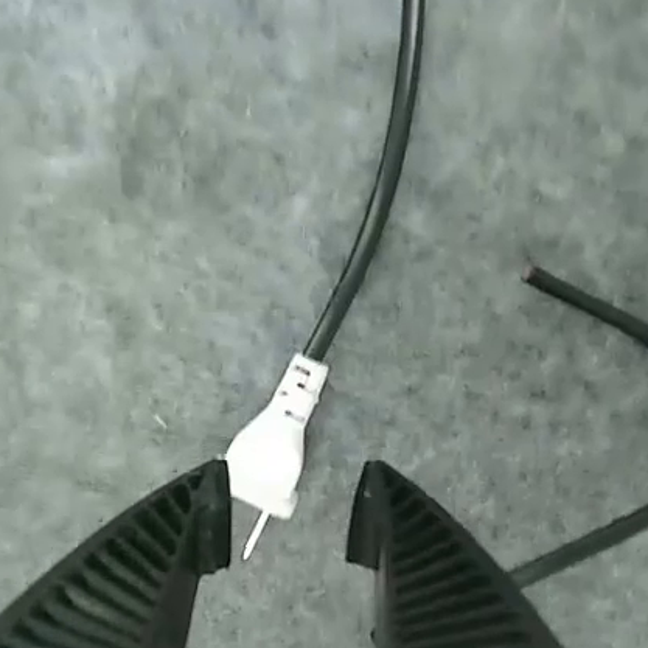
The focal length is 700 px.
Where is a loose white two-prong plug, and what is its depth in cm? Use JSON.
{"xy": [274, 448], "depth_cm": 17.8}
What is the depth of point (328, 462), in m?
0.188
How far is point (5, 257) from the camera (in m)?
0.175
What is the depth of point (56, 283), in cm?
17.7
